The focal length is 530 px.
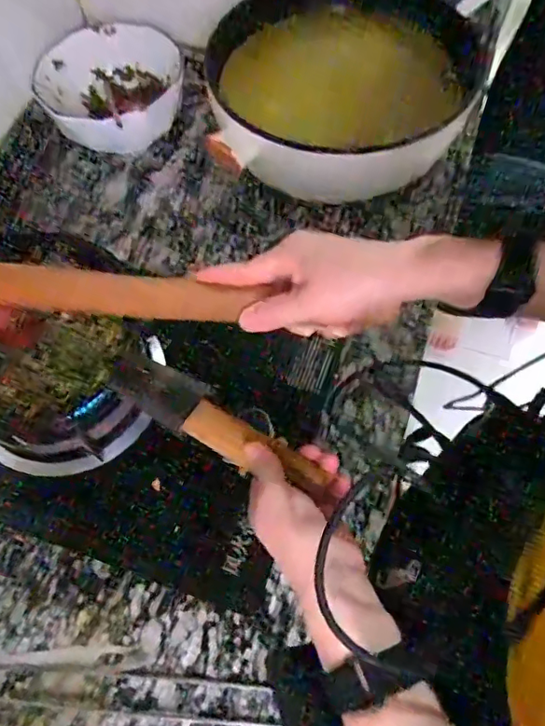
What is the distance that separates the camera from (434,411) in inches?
25.67

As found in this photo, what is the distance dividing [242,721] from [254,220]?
55.8 cm

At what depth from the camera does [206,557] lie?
0.505m

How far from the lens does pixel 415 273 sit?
358 millimetres

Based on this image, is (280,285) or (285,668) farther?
(285,668)

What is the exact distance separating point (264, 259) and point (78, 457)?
291 mm

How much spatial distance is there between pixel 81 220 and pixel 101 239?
3.6cm

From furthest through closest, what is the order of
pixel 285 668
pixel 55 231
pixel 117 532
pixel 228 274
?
1. pixel 55 231
2. pixel 117 532
3. pixel 285 668
4. pixel 228 274

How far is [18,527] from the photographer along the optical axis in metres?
0.523

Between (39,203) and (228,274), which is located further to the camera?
(39,203)

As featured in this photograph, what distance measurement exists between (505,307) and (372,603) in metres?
0.212

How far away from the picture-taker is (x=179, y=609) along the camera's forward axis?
1.601 ft

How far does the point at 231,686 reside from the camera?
17.88 inches

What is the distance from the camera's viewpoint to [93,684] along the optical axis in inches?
17.92

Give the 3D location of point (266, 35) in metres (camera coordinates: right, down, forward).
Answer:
(-0.008, -0.419, 0.700)

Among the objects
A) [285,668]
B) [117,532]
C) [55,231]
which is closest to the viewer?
[285,668]

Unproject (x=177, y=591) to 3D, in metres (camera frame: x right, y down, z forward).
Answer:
(-0.090, 0.217, 0.496)

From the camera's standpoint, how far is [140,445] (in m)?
0.532

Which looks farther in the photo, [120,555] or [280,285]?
[120,555]

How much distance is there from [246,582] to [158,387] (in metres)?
0.207

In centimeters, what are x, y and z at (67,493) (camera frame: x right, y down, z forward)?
(-20.7, 13.2, 52.8)

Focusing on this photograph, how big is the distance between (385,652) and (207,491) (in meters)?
0.249

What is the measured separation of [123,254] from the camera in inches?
27.01
